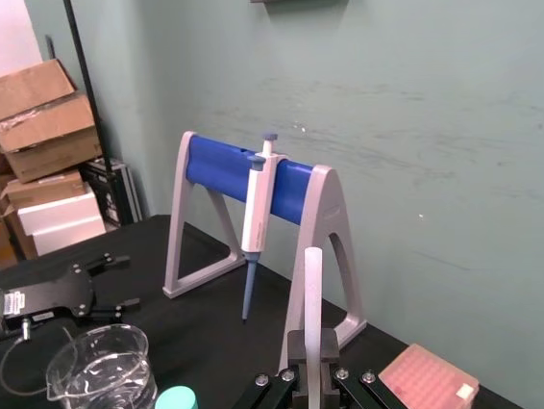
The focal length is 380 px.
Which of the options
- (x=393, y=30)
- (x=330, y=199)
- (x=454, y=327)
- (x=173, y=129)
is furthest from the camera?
(x=173, y=129)

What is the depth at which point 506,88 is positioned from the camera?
56.7cm

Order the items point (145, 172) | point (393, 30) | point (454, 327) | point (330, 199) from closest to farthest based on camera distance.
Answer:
point (330, 199)
point (393, 30)
point (454, 327)
point (145, 172)

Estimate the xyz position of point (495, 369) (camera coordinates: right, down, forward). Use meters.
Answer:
(0.448, 0.330, 0.734)

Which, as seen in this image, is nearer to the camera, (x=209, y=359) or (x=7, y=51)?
(x=209, y=359)

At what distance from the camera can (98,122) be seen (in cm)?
123.6

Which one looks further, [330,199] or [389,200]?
[389,200]

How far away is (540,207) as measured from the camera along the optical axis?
1.911 feet

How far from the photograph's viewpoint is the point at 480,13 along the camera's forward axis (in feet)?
1.848

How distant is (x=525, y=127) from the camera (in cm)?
56.5

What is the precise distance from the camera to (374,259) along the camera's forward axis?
0.877m

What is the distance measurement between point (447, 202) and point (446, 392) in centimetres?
39.5

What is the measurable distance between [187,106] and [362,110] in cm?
68.4

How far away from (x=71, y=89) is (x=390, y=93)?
1518 millimetres

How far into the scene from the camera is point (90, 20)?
159.8cm

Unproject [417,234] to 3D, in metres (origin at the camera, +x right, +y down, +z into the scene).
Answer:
(0.301, 0.061, 0.768)

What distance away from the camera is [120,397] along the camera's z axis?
365mm

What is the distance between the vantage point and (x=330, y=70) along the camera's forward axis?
2.620 feet

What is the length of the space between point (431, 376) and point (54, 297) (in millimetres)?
459

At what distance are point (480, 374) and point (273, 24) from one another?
0.892 metres

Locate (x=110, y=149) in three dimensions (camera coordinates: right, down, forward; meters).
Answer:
(-0.804, -0.274, 1.914)

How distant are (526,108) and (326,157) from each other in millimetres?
420
